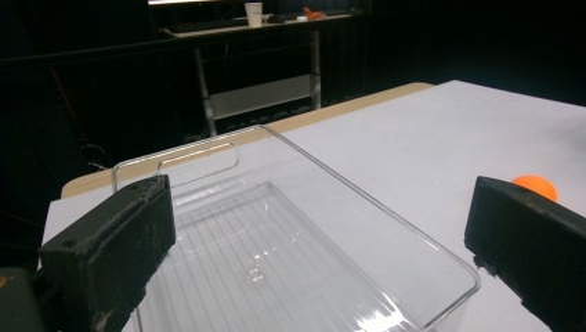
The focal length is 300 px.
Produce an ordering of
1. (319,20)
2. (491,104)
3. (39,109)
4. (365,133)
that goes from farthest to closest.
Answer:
1. (319,20)
2. (39,109)
3. (491,104)
4. (365,133)

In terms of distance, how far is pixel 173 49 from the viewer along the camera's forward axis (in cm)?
102.9

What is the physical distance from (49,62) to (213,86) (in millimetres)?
933

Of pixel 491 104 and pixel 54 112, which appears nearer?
pixel 491 104

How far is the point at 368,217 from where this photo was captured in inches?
9.23

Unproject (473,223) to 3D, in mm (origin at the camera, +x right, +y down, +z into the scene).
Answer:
(46, 15, 77)

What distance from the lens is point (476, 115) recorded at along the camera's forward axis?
526mm

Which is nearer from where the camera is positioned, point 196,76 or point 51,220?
point 51,220

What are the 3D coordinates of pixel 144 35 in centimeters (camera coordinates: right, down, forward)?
(-60.0, -52.8, 120.3)

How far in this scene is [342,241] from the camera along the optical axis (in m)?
0.284

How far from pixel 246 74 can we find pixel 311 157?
1690mm

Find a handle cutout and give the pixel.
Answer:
[201, 154]

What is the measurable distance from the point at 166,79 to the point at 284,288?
4.220ft

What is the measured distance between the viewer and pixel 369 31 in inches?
64.92

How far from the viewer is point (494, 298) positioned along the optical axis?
22.7cm

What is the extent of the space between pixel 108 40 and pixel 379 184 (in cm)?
125.0

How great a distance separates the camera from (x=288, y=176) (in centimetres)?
34.2

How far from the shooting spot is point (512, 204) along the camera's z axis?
0.066 metres
